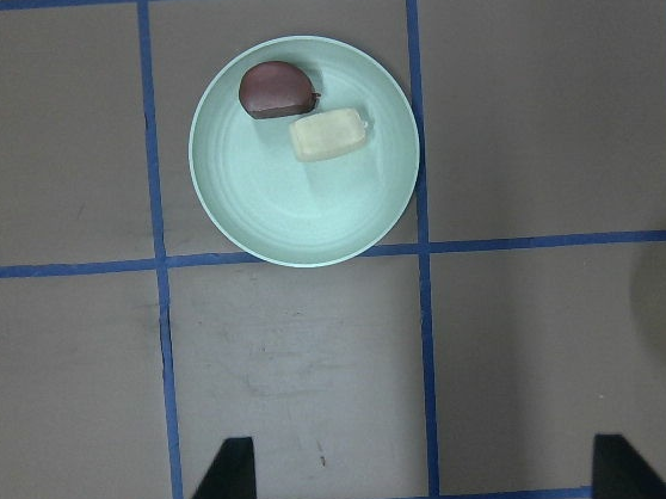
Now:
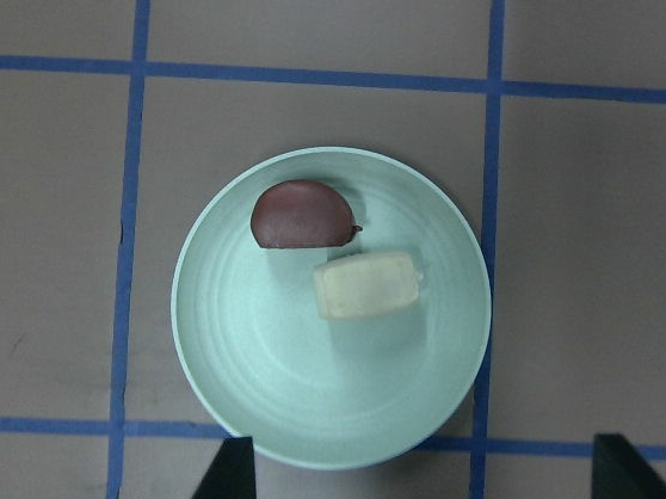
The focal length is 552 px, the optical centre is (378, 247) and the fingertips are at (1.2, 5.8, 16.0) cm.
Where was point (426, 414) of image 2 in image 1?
[381, 224]
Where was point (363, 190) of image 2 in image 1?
[319, 68]
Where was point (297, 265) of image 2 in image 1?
[278, 131]
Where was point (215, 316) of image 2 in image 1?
[222, 174]
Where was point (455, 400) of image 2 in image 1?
[399, 209]
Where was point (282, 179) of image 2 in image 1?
[257, 63]
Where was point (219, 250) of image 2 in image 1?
[219, 124]
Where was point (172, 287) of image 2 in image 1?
[188, 154]
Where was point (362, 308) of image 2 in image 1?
[325, 147]
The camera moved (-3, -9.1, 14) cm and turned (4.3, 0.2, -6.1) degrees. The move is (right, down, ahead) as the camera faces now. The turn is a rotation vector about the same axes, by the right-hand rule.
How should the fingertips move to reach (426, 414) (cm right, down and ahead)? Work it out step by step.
In image 1: (381, 224)
Lens distortion: small
Without the rotation = (381, 224) rotated by (-4.3, -0.2, 6.1) degrees = (379, 266)
Parallax in y = 266 − 414 = -148 px
Pixels from centre = 266 − 247 = 19 px
Depth = (focal length × move down − pixels from centre × move ahead) ÷ parallax = (552 × (-9.1) − 19 × 14) ÷ (-148) = (-5023.2 − 266) ÷ (-148) = -5289.2 ÷ (-148) = 35.7 cm
Right of the camera = (x − centre x) × depth ÷ focal length = (426 − 378) × 35.7 ÷ 552 = 3.1 cm
Down from the camera = (y − centre y) × depth ÷ focal length = (414 − 247) × 35.7 ÷ 552 = 10.8 cm
From the fingertips = (right, down, depth) − fingertips = (3.1, 10.8, 35.7) − (1.2, 5.8, 16.0) = (1.9, 5.0, 19.7) cm
Between the fingers? no
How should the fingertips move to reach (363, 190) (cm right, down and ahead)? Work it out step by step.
In image 1: (319, 68)
Lens distortion: small
Without the rotation = (319, 68) rotated by (-4.3, -0.2, 6.1) degrees = (335, 107)
Parallax in y = 107 − 190 = -83 px
Pixels from centre = 107 − 247 = -140 px
Depth = (focal length × move down − pixels from centre × move ahead) ÷ parallax = (552 × (-9.1) − (-140) × 14) ÷ (-83) = (-5023.2 − (-1960)) ÷ (-83) = -3063.2 ÷ (-83) = 36.9 cm
Right of the camera = (x − centre x) × depth ÷ focal length = (363 − 378) × 36.9 ÷ 552 = -1.0 cm
Down from the camera = (y − centre y) × depth ÷ focal length = (190 − 247) × 36.9 ÷ 552 = -3.8 cm
From the fingertips = (right, down, depth) − fingertips = (-1.0, -3.8, 36.9) − (1.2, 5.8, 16.0) = (-2.2, -9.6, 20.9) cm
Between the fingers? no
